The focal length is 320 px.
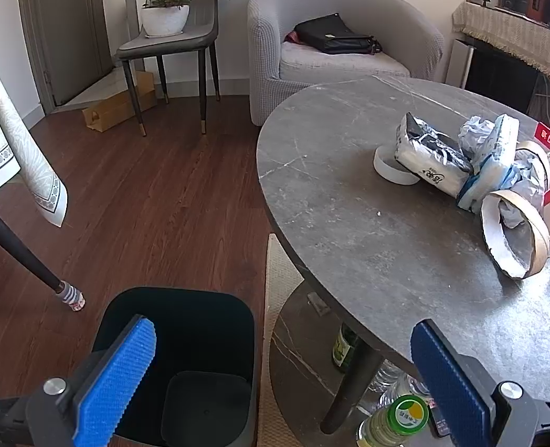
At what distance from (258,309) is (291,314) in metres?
0.17

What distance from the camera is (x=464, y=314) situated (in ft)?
0.46

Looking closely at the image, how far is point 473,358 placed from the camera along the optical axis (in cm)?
7.7

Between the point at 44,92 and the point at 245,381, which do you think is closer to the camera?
the point at 245,381

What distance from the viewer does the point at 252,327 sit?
0.41 metres

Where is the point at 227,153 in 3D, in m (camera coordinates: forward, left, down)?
(1.229, 0.185, -0.273)

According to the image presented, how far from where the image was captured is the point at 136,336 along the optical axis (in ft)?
0.32

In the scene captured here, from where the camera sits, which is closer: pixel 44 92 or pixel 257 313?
pixel 257 313

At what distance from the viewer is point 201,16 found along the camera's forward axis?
49.92 inches

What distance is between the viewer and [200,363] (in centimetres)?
58.4

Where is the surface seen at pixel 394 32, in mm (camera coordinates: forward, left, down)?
(1071, -478, -771)

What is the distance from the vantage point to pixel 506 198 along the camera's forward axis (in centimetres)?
15.4

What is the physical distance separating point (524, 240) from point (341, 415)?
29.1cm

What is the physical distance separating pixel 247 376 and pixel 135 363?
0.56m

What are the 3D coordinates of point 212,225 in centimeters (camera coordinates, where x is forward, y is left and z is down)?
(93.7, 18.3, 0.5)

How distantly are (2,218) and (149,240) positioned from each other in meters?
0.76

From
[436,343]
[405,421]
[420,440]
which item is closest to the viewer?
[436,343]

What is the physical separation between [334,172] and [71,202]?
113.6 centimetres

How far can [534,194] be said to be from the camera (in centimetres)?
15.9

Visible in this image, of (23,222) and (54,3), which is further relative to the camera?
(54,3)

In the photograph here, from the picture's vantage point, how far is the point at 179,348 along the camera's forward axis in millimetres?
546

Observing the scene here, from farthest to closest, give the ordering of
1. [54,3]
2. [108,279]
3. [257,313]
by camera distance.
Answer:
[54,3] > [108,279] > [257,313]

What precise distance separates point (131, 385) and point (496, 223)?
22.0 centimetres
